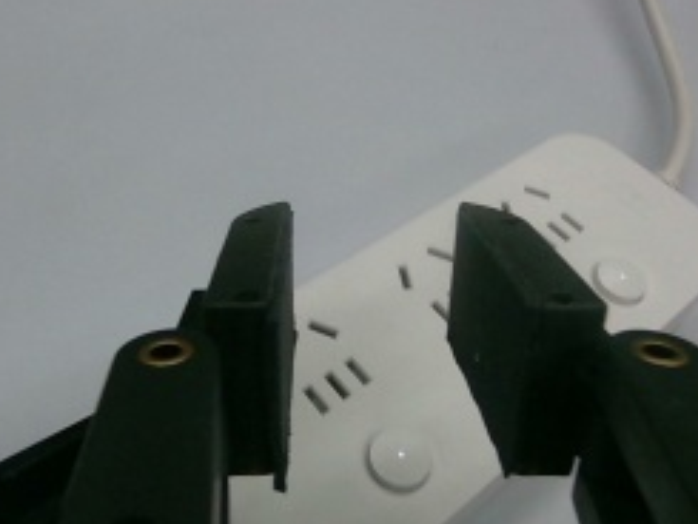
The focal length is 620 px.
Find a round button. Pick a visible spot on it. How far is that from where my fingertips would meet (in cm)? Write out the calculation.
Where the fingertips would meet: at (386, 296), depth: about 11.2 cm
Round button: at (400, 448), depth: about 14.3 cm
Forward = object depth - fingertip depth = 14.3 - 11.2 = 3.1 cm
Right of the fingertips: about 0.6 cm
Down from the fingertips: about 3.6 cm
Distance = sqrt(forward^2 + right^2 + down^2) = sqrt(3.1^2 + 0.6^2 + 3.6^2) = 4.8 cm
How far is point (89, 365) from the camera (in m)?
0.183
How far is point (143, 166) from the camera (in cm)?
23.4
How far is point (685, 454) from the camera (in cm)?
6.1
